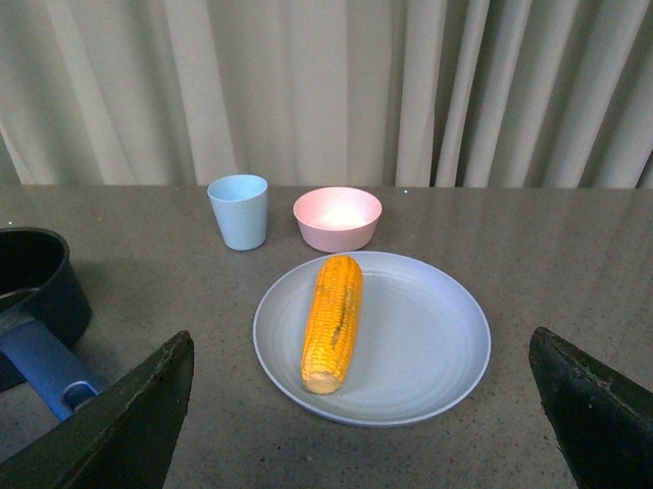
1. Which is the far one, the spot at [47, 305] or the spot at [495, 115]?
the spot at [495, 115]
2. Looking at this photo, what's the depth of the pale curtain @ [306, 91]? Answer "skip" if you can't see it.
63.1 cm
